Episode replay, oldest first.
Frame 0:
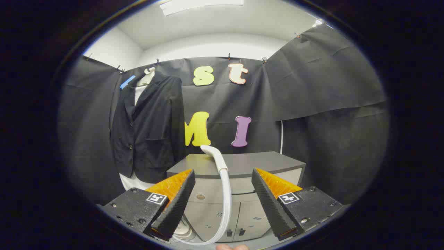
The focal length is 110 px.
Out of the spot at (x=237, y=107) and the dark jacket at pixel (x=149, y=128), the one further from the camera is the spot at (x=237, y=107).
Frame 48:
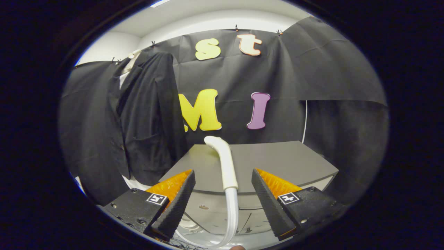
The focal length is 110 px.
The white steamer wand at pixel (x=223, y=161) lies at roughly 11.1 inches from the camera.
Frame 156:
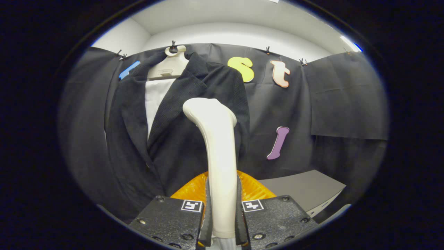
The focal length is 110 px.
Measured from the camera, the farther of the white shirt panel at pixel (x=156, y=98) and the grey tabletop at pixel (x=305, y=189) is the grey tabletop.
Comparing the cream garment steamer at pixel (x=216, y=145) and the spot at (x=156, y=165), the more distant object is the spot at (x=156, y=165).
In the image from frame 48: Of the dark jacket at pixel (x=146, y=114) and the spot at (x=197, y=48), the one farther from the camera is the spot at (x=197, y=48).
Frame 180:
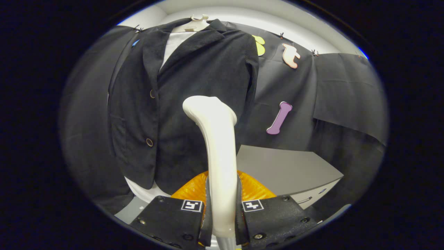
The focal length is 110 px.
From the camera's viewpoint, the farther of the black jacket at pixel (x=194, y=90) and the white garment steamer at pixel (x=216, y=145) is the black jacket.
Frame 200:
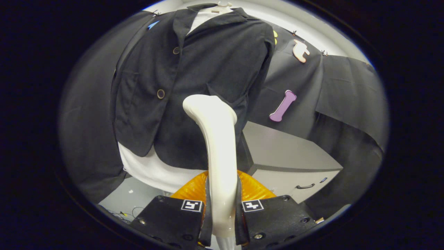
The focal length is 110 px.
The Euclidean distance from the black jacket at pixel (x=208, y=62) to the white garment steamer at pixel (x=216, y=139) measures 7.8 inches.
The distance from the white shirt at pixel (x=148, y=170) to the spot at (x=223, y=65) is 14.9 inches.
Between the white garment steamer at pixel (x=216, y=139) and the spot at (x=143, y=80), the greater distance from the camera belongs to the spot at (x=143, y=80).
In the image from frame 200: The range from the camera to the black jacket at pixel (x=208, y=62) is 8.1 inches.
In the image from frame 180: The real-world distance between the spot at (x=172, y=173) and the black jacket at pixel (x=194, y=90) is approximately 9.1 inches.
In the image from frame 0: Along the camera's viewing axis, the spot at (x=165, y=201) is 2.3 inches out.
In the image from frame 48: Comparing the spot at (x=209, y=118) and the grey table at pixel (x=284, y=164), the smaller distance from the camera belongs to the grey table at pixel (x=284, y=164).
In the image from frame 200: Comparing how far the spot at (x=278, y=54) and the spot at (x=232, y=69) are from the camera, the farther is the spot at (x=278, y=54).
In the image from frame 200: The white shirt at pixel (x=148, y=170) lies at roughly 10.4 inches from the camera.
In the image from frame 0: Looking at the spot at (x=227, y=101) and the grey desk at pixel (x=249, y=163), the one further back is the spot at (x=227, y=101).
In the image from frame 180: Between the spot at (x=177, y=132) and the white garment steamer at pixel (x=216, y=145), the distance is 5.8 inches.
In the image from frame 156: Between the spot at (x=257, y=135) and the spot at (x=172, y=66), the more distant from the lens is the spot at (x=257, y=135).
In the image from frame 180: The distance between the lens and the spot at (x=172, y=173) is 9.7 inches.
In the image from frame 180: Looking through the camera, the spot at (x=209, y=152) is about 4.8 inches away.
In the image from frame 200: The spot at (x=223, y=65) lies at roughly 8.4 inches from the camera.
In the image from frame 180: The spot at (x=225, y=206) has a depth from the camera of 3.4 inches.
